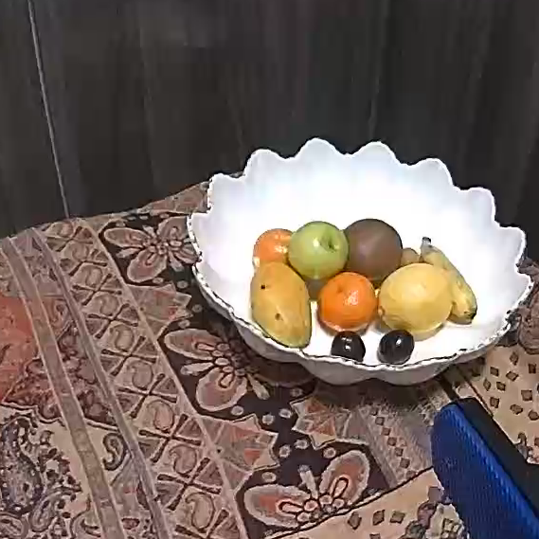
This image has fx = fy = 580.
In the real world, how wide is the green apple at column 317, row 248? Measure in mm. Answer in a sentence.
To grasp the green apple at column 317, row 248, the gripper must open about 48 mm.
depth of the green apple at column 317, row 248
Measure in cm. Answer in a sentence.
The distance between the lens and the green apple at column 317, row 248 is 44.7 cm.
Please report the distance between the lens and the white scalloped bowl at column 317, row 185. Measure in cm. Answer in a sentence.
Relative to the camera, the white scalloped bowl at column 317, row 185 sits at a depth of 55.8 cm.
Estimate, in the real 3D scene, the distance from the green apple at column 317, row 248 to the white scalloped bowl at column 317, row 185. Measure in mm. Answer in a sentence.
The Euclidean distance from the green apple at column 317, row 248 to the white scalloped bowl at column 317, row 185 measures 129 mm.
